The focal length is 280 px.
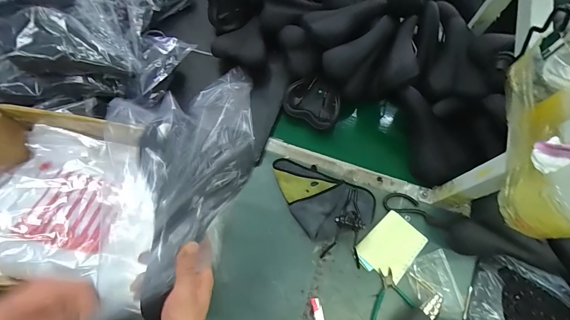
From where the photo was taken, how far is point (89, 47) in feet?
2.133

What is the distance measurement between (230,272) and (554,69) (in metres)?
0.731

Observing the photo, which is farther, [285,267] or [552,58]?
[285,267]

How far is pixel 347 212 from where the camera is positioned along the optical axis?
68.4cm

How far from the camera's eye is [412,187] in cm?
73.2

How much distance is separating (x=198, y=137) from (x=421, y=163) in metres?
0.687

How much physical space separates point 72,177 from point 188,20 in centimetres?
53.2

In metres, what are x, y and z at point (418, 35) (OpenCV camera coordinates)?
(0.373, -0.347, 0.794)

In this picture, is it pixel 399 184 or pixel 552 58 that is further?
pixel 399 184

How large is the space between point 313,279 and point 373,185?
0.910 ft

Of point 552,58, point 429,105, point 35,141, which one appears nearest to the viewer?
point 552,58

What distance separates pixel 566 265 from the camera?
622 mm

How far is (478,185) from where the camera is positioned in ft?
1.841

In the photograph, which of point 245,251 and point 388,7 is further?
point 388,7

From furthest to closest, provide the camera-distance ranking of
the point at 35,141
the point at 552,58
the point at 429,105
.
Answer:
the point at 429,105 > the point at 35,141 > the point at 552,58

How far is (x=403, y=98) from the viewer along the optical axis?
2.409 feet

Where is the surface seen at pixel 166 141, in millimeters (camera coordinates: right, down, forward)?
(-174, -27, 419)

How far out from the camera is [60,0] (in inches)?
25.36

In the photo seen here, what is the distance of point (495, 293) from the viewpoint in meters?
0.634

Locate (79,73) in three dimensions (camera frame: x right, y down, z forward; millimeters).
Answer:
(-477, -202, 663)

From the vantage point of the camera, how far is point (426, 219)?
70.9cm

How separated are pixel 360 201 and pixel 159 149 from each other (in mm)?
492

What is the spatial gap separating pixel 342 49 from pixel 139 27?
53.1 cm
